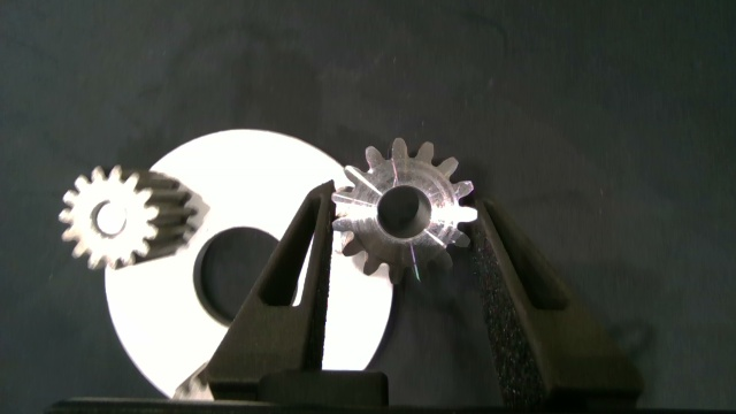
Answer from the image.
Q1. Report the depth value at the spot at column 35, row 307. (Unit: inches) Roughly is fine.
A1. 8 in

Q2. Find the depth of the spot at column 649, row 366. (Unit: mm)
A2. 176 mm

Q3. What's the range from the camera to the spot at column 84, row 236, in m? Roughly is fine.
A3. 0.15 m

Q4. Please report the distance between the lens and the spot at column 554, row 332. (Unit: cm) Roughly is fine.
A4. 7 cm

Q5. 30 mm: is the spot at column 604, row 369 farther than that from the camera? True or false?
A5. True

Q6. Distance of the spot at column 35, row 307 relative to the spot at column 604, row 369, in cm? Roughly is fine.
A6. 25 cm

